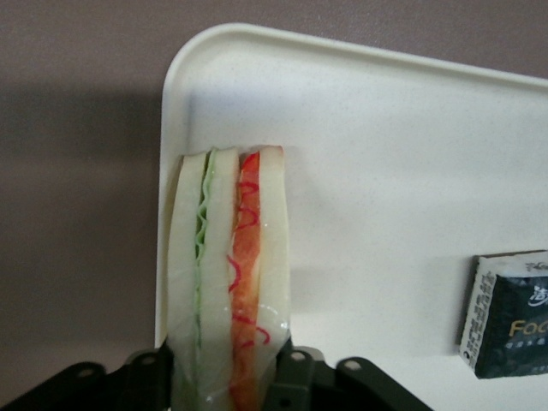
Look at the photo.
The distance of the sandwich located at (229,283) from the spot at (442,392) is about 0.207m.
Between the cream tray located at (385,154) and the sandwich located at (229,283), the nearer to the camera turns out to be the sandwich.
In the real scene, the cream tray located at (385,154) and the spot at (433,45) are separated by 0.058m, point to point.
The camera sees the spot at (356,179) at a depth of 0.184m.
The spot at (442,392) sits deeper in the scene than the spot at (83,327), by 0.042m.
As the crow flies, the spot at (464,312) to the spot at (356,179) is 0.123m.
